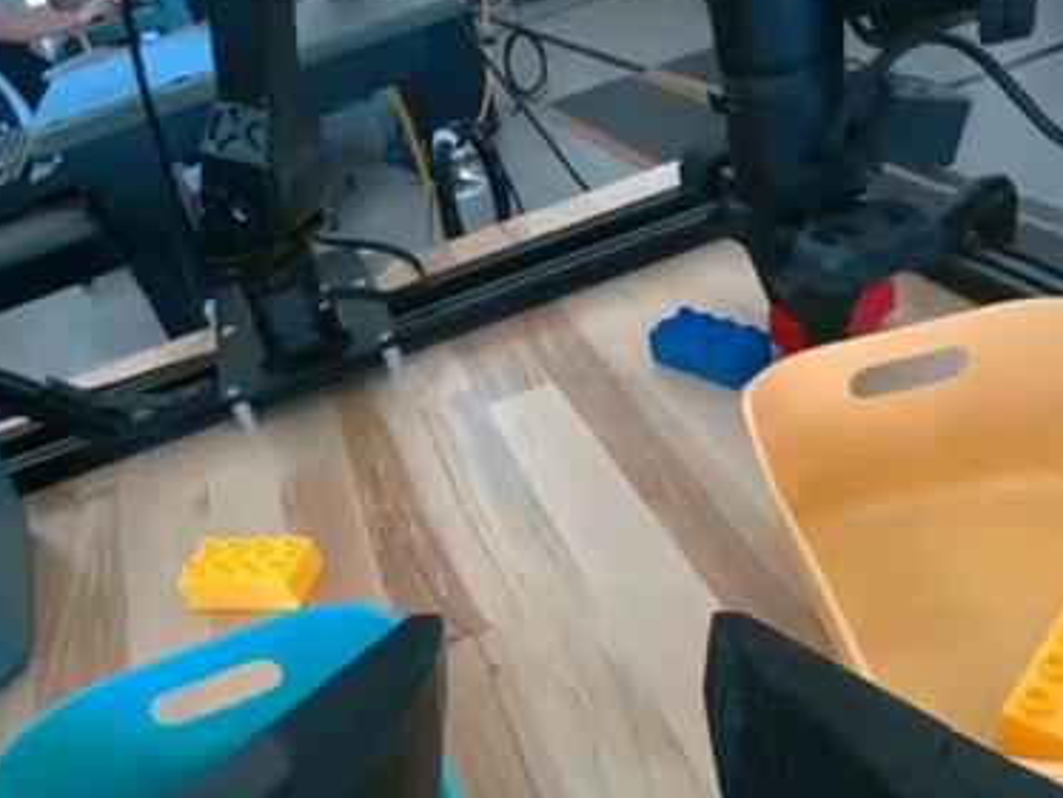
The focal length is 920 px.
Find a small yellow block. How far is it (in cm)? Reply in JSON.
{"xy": [255, 574], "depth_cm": 44.8}
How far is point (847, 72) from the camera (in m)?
0.422
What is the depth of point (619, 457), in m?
0.481
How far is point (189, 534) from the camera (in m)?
0.529
